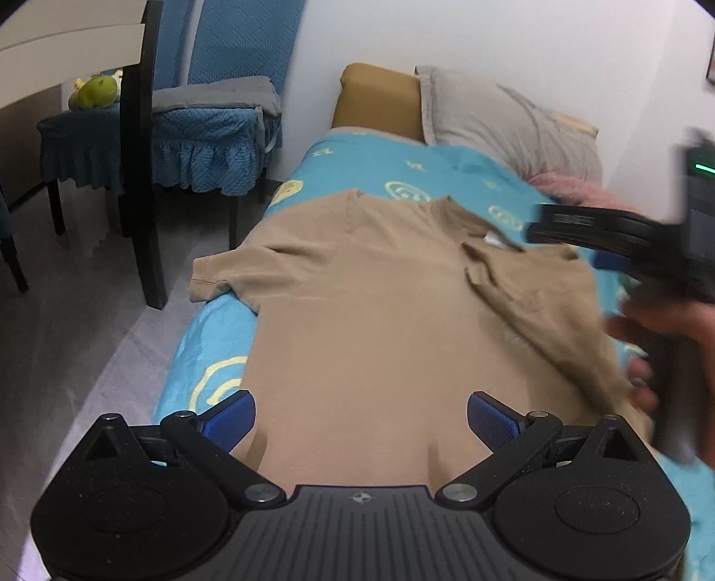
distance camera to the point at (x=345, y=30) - 86 centimetres
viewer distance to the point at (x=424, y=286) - 33 centimetres
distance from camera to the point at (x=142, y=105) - 43 centimetres
